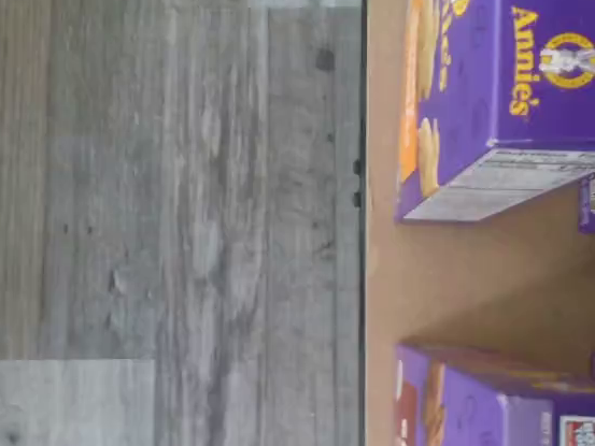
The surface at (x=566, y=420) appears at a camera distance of 0.173 metres.
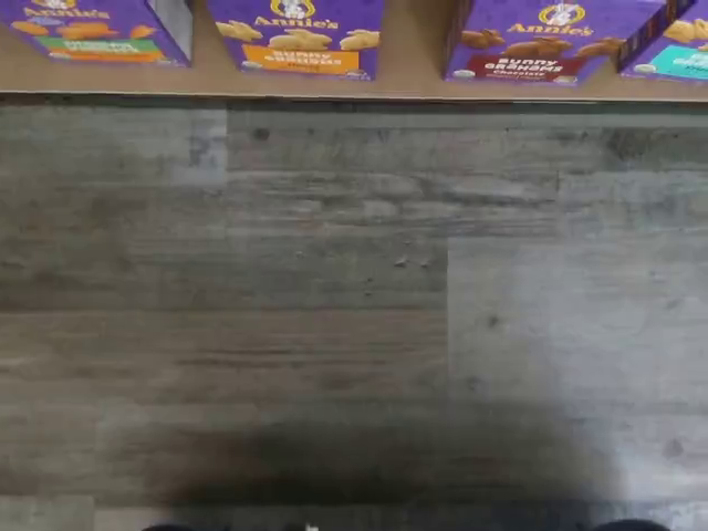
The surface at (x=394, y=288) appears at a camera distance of 0.743 metres.
